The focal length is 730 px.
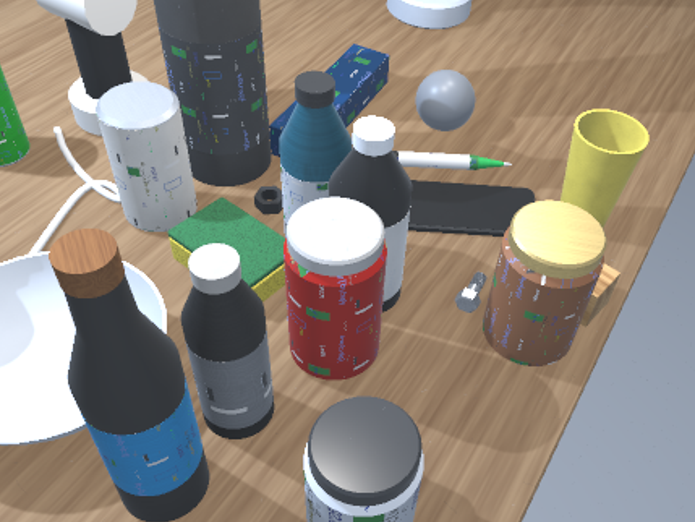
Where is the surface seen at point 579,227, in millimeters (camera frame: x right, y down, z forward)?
(172, -25, 531)

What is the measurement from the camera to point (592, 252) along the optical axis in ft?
1.684

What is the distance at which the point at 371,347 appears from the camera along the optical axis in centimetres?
56.6

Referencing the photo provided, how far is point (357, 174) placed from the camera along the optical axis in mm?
536

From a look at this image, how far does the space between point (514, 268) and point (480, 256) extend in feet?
0.497

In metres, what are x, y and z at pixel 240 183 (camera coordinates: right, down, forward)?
(-0.106, -0.076, 0.741)

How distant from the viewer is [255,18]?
64.1 centimetres

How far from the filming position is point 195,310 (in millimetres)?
457

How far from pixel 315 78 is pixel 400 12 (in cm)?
46.5

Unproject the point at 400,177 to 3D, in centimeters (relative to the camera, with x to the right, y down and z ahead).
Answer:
(4.0, -6.2, 54.6)

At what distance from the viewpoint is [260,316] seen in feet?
1.553

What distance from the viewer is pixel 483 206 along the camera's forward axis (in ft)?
2.349

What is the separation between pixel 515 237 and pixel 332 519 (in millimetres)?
234

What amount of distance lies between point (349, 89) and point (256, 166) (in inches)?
5.59

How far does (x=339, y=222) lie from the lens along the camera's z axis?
508mm

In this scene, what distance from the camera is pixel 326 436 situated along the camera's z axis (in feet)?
1.432
